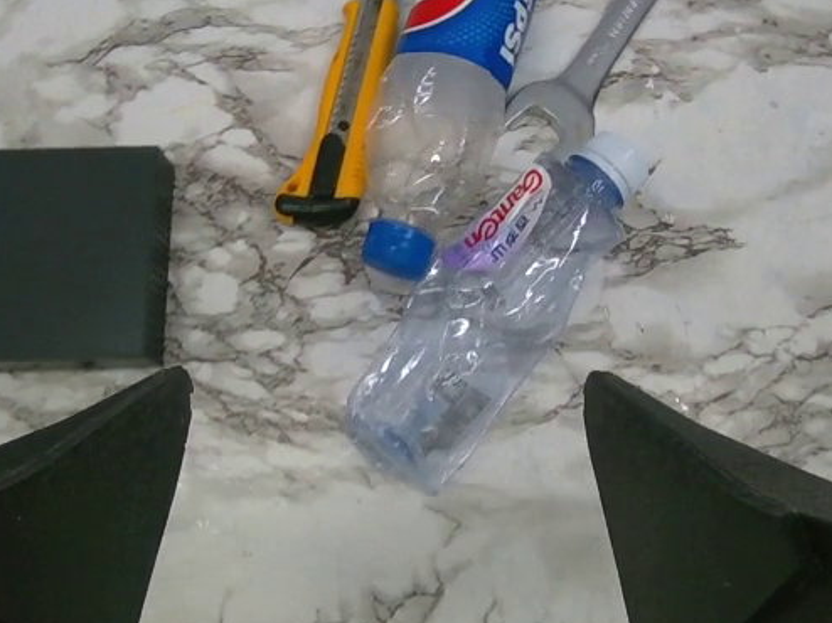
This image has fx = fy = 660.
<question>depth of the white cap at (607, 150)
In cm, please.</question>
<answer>29.0 centimeters</answer>
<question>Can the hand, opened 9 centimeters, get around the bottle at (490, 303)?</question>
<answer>yes</answer>
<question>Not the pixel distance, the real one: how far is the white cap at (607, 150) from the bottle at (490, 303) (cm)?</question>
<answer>8.6 centimeters</answer>
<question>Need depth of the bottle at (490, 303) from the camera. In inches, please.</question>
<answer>12.2 inches</answer>
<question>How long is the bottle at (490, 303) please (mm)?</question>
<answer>178 millimeters</answer>
